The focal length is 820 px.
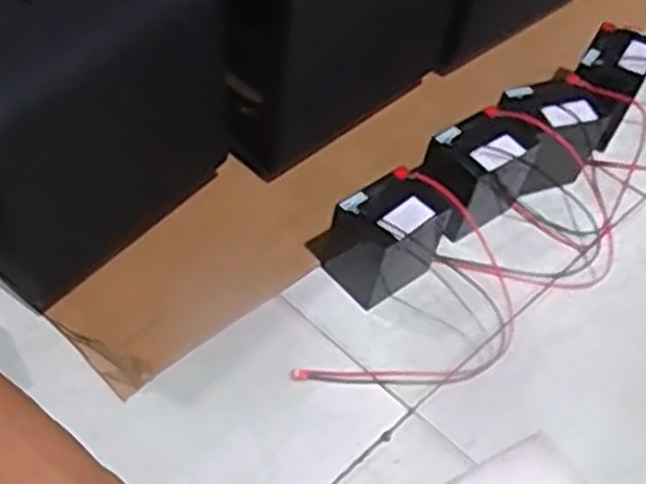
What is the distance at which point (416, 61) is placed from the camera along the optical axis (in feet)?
3.229

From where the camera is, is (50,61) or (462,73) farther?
(462,73)

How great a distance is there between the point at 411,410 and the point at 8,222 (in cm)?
41.1

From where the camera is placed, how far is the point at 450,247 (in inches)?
34.82

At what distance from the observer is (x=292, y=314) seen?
821 mm

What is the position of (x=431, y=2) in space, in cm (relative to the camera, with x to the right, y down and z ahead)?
(10.9, -25.0, 92.2)

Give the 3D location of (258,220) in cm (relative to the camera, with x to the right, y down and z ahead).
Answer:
(-7.2, -2.3, 88.6)

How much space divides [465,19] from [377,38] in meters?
0.135

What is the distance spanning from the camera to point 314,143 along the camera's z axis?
940mm

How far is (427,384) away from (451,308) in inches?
3.68

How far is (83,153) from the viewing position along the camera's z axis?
0.728m

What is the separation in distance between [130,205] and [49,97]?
158 mm

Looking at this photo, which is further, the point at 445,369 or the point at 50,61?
the point at 445,369

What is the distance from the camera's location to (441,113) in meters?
1.007

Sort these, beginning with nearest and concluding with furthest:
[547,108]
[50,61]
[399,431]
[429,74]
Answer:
1. [50,61]
2. [399,431]
3. [547,108]
4. [429,74]

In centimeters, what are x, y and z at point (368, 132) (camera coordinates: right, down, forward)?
(4.8, -12.4, 98.0)

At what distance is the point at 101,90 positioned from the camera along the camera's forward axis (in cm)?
70.3

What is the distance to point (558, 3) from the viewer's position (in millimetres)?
1126

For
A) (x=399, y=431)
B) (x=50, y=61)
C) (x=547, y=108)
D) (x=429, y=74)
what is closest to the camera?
(x=50, y=61)

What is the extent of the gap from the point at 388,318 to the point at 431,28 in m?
0.336

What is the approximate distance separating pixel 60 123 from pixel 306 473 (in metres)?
0.376

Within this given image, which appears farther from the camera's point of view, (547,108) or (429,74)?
(429,74)

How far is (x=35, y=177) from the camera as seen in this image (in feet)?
2.322
